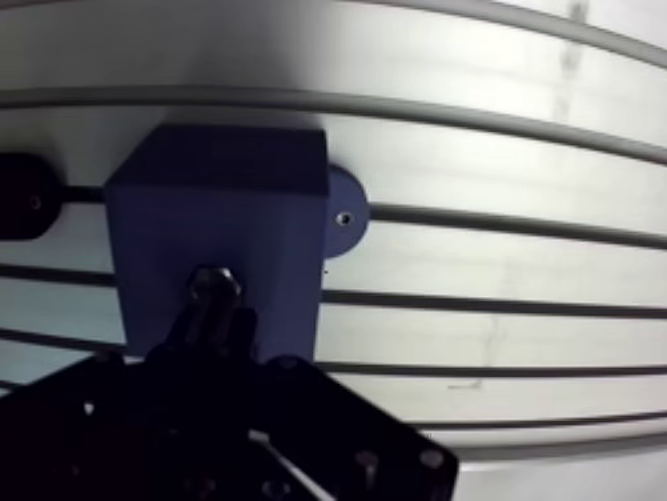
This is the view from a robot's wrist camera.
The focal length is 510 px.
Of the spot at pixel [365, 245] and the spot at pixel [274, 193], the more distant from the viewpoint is the spot at pixel [365, 245].
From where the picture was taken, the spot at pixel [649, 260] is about 0.258 metres away.
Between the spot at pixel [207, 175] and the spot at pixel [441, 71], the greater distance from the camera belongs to the spot at pixel [441, 71].
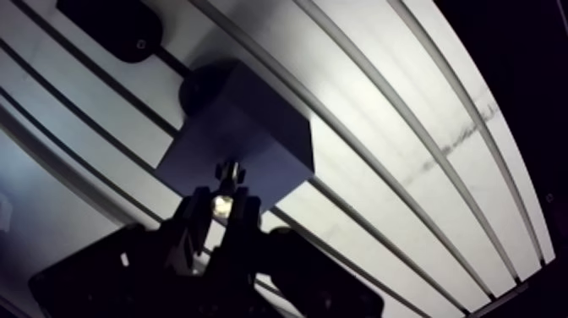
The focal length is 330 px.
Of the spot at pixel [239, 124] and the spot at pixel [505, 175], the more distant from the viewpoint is the spot at pixel [505, 175].
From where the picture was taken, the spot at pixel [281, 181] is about 0.203 metres away.
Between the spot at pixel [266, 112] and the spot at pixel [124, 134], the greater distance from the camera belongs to the spot at pixel [124, 134].
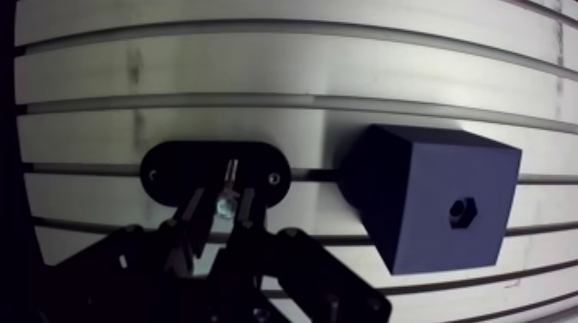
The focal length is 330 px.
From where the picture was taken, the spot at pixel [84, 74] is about 0.202 metres away.
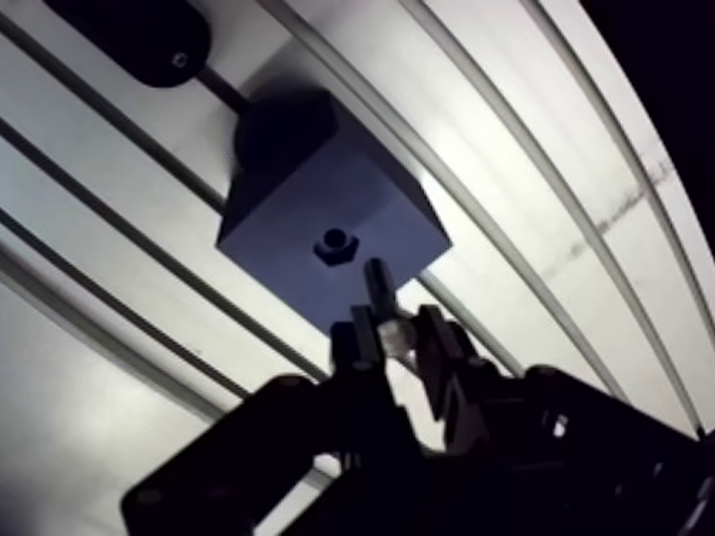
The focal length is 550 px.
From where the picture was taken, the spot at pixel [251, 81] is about 0.263 metres away.
